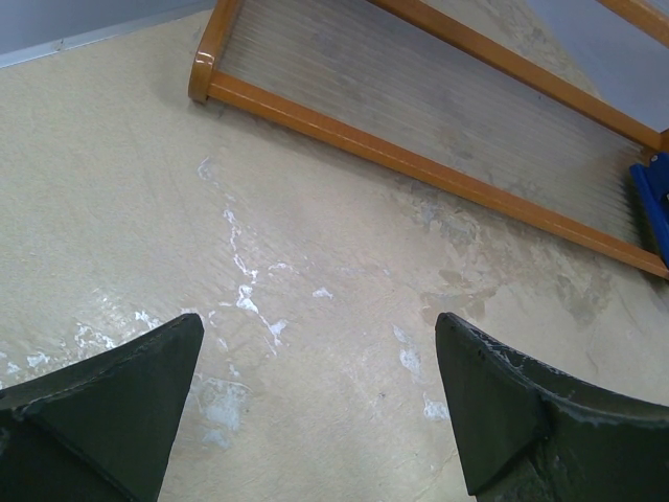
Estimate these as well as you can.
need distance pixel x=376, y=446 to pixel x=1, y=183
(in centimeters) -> 25.1 centimeters
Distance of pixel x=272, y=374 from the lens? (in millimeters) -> 231 millimeters
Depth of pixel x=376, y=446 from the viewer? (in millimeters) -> 241 millimeters
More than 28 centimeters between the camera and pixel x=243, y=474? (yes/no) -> No
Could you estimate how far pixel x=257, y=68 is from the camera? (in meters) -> 0.301 meters
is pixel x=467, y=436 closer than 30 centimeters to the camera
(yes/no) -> Yes
